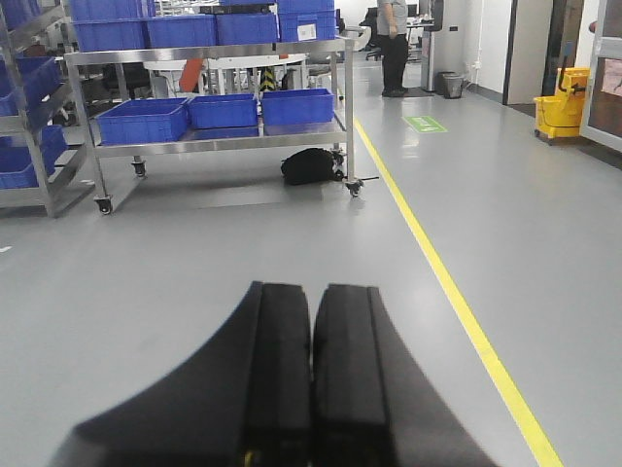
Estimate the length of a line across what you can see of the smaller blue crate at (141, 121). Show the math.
Physical size ~ 48.1 cm
Opposite edges: (99, 124), (188, 118)
Apparent size = sqrt((188 - 99)**2 + (124 - 118)**2) = 89 px
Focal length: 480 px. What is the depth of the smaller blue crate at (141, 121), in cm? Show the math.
Distance from the camera = focal length * physical size / apparent size = 480 * 48.1 / 89 = 259.4 cm
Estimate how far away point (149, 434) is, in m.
0.06
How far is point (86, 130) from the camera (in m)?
2.52
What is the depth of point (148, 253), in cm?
220.9
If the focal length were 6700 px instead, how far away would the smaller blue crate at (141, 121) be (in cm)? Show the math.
Distance from the camera = focal length * physical size / apparent size = 6700 * 48.1 / 89 = 3621.0 cm
